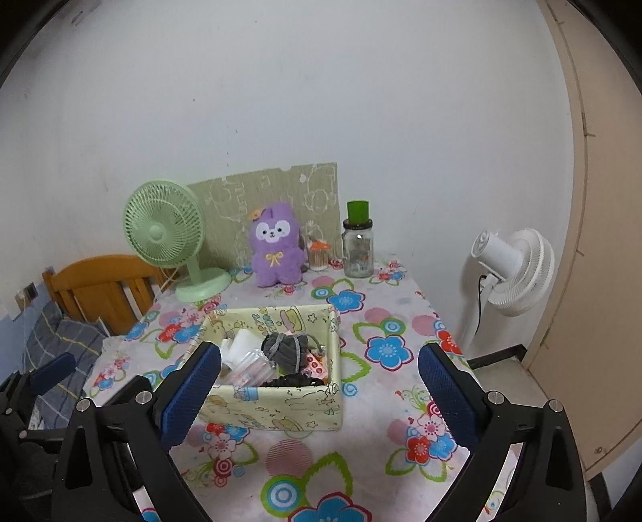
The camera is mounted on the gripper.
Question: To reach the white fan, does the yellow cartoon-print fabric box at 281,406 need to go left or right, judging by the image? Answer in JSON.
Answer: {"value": "right"}

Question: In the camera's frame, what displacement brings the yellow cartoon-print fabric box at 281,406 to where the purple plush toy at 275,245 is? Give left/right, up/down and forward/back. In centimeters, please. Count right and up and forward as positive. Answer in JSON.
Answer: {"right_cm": -6.7, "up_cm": 21.2, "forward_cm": 36.5}

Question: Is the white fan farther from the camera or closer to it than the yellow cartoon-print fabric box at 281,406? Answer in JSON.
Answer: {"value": "farther"}

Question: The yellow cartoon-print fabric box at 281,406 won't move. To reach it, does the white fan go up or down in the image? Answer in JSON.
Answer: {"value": "down"}

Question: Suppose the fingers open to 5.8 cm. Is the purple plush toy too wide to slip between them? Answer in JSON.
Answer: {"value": true}

